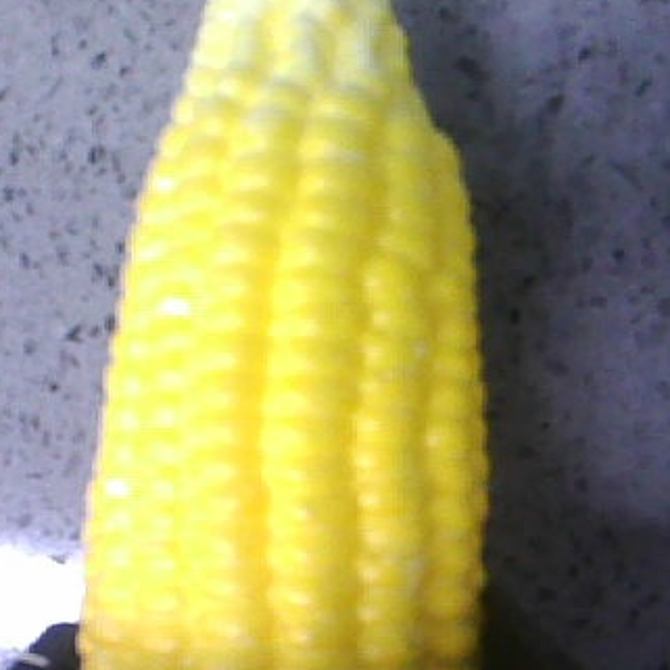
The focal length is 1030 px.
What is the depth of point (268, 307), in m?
0.099
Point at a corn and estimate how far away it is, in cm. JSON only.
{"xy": [289, 493], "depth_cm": 9.4}
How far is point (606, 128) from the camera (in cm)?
13.8
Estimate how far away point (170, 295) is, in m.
0.102
